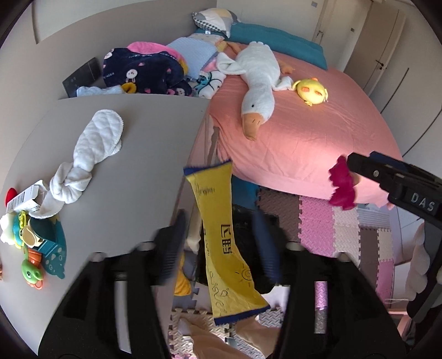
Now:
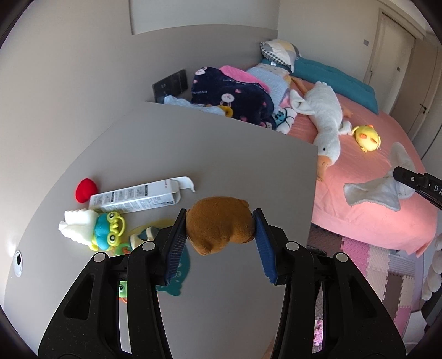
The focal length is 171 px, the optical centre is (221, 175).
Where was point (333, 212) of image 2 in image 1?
[280, 172]
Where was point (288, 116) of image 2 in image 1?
[213, 79]
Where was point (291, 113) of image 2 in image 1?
[218, 75]
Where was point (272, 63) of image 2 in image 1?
[207, 31]
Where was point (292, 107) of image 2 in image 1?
[219, 69]
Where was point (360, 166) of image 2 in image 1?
[303, 120]
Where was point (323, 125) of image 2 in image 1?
[253, 82]
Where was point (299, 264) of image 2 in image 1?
on the gripper
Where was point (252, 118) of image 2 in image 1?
[156, 88]
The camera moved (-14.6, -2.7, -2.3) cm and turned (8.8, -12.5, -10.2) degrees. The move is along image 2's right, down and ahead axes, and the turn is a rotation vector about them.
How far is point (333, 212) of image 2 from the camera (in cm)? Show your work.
Match in image 1: (280, 172)
Lens distortion: too large to triangulate
Depth by eye ≈ 78.6 cm
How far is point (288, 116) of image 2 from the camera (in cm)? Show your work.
Match in image 1: (213, 79)
Lens distortion: too large to triangulate
Depth by eye ≈ 78.7 cm
